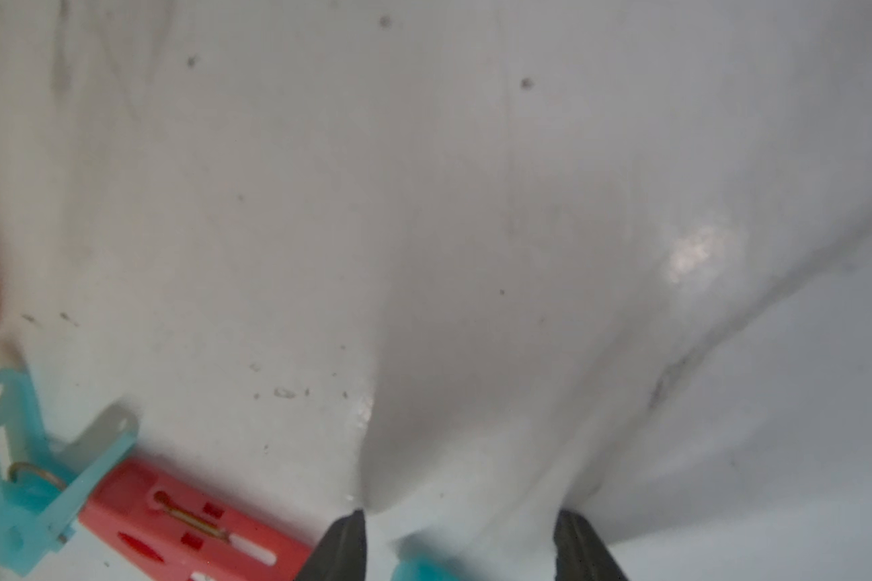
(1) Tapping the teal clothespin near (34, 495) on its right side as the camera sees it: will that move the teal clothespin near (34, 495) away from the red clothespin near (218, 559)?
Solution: yes
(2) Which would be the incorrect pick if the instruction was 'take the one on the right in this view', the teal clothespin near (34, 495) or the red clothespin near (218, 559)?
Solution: the teal clothespin
